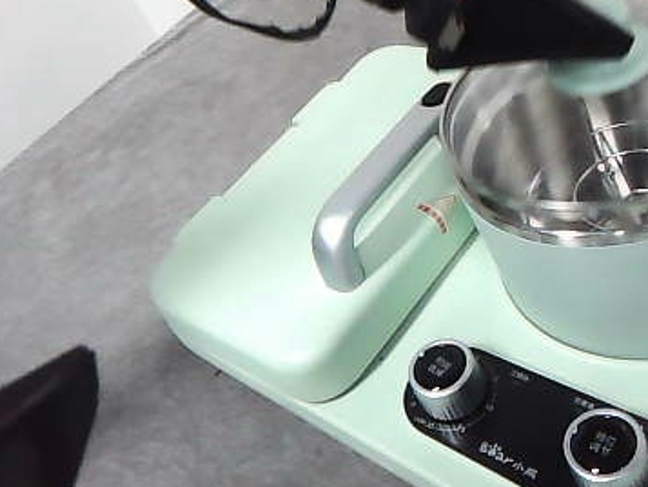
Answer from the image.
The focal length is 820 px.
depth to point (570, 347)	383 mm.
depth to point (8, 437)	102 mm.
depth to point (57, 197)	828 mm.
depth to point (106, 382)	605 mm.
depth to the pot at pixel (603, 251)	318 mm.
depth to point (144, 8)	1680 mm.
